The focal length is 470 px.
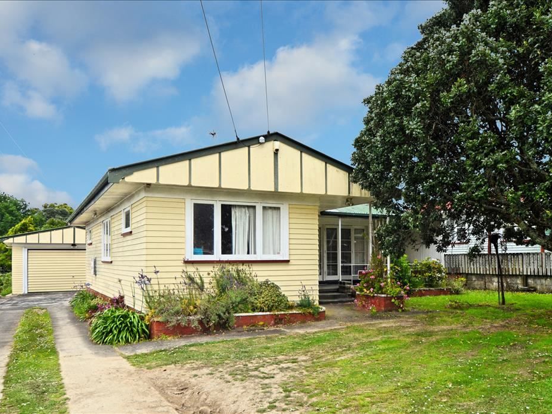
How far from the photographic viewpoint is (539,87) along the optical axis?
26.2 ft

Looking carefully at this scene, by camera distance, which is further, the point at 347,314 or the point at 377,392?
the point at 347,314

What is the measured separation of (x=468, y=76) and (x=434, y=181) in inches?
73.8

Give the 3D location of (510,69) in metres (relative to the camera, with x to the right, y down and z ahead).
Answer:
(4.03, -2.36, 8.16)

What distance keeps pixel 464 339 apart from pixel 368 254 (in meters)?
10.9

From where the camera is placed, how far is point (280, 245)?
11707 mm

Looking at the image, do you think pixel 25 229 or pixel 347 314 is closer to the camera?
pixel 347 314

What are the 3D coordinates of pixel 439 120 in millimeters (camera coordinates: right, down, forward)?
(2892, -1526, 8383)

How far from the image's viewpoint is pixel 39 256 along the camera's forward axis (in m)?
25.8

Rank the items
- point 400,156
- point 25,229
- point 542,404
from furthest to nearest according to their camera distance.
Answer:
point 25,229 > point 400,156 > point 542,404

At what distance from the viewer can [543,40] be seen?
766 cm

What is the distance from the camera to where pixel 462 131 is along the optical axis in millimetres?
7698

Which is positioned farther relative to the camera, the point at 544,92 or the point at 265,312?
the point at 265,312

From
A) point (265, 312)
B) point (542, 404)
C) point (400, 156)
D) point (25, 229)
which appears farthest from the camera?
point (25, 229)

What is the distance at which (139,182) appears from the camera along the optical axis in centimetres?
969

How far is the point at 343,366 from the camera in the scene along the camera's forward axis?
644cm

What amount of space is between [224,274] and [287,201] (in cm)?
250

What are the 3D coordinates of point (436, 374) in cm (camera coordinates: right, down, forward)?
(196, 205, 582)

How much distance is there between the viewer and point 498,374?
5.68 metres

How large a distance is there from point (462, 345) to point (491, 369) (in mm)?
1423

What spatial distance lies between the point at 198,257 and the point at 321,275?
315 inches

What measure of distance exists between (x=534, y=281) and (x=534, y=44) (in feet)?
39.4

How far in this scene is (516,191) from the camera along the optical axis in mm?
7797
